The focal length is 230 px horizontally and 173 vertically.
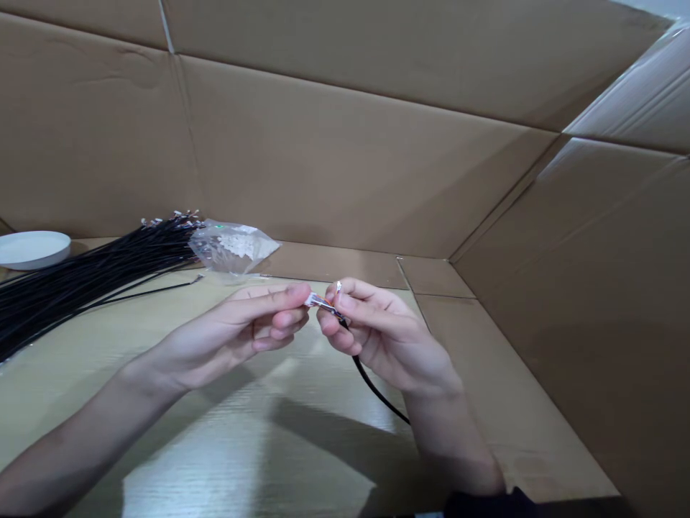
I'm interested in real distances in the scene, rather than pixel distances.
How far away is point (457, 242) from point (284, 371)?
0.62 m

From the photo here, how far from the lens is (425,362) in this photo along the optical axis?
0.542 feet

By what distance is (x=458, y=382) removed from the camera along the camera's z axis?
186 mm

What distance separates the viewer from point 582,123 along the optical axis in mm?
466

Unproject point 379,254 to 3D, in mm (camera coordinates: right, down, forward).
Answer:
(100, -17, 698)

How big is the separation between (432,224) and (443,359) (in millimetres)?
554

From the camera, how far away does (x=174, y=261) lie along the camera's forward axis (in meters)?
0.49

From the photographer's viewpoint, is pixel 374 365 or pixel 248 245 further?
pixel 248 245

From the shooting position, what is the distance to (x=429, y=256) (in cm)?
75.4

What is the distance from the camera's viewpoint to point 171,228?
1.622 feet

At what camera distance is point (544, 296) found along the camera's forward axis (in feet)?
1.57

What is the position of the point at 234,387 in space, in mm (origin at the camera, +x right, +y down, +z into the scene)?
(-162, 248, 330)

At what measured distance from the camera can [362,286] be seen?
0.628ft

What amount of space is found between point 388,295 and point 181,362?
0.16 metres

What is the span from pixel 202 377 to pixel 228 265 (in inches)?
15.14

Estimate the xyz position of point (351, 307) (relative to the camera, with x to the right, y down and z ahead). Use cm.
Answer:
(0.4, 4.2, 15.5)

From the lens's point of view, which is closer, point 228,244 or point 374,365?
point 374,365

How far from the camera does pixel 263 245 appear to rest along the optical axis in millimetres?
585

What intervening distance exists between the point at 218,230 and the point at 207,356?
39.4 cm

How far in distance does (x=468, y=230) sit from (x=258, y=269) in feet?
1.90
